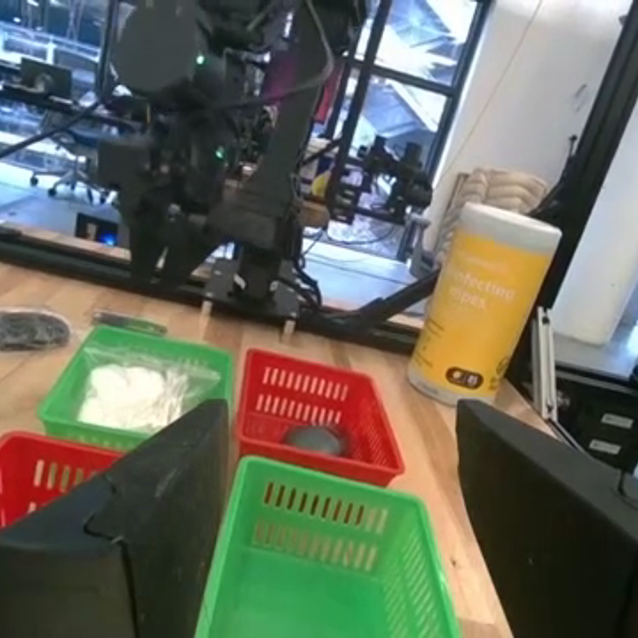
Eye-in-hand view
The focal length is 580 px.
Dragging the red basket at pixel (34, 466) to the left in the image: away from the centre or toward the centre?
away from the centre

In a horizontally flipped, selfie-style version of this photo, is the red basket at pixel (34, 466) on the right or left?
right

